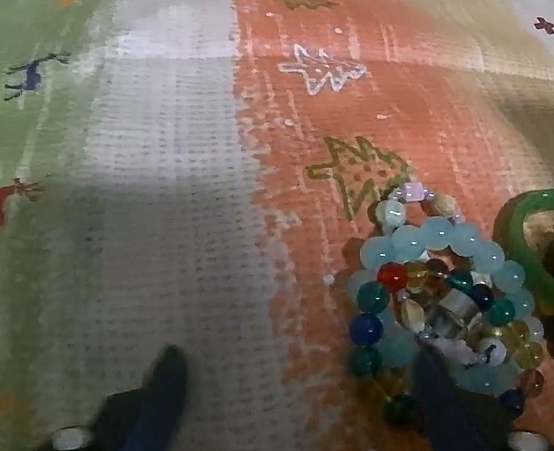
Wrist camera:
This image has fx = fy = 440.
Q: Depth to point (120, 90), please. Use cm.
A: Approximately 18.3cm.
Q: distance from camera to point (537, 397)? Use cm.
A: Somewhere near 12.4cm.
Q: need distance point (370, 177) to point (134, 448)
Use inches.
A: ~5.0in
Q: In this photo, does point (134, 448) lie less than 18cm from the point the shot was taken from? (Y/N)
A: Y
